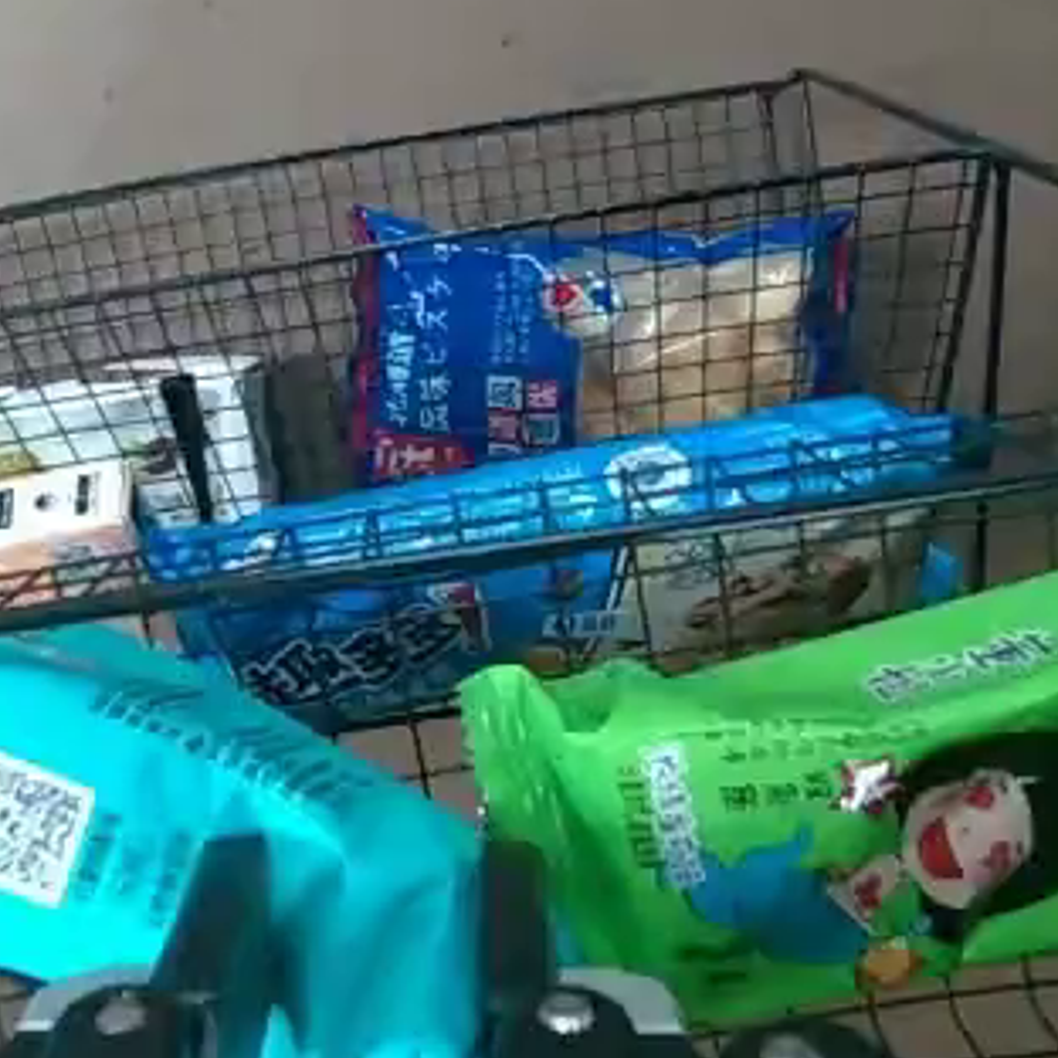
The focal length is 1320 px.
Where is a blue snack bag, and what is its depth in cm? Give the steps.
Location: (503, 347)
Edges: (358, 344), (843, 347)
Size in pixels = sqrt((843 - 358)**2 + (347 - 344)**2) = 485 px
Real size ~ 18.3 cm
Distance = focal length * real size / size in pixels = 1320 * 18.3 / 485 = 49.8 cm
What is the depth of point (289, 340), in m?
0.545
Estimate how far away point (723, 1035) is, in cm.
26.4
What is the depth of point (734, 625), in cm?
36.4
